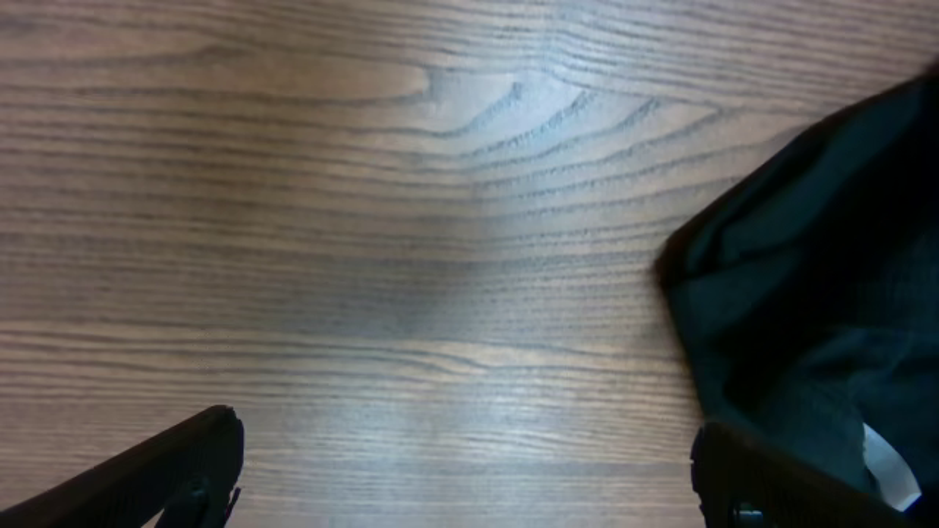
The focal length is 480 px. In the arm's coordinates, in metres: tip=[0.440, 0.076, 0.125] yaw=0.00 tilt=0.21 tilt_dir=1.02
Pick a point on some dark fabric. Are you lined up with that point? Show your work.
Dark fabric: pixel (800, 266)
Where the gripper would land: (438, 260)
Error right in the image ≈ 0.173 m
Error up in the image ≈ -0.003 m
Image right, in the arm's axes = (cos(yaw), sin(yaw)) = (cos(0.00), sin(0.00)) = (1.000, 0.000)
Image up, in the arm's axes = (-sin(yaw), cos(yaw)) = (0.000, 1.000)
Move = error right × image right + error up × image up = 0.173 × (1.000, 0.000) + (-0.003) × (0.000, 1.000) = (0.173, -0.003) m
Goal = tip + move = (0.440, 0.076) + (0.173, -0.003) = (0.613, 0.073) m
Length of the move = √(0.173² + (-0.003)²) = 0.173 m
Lined up (within 0.02 m)? 0.173 ≥ 0.02, so no
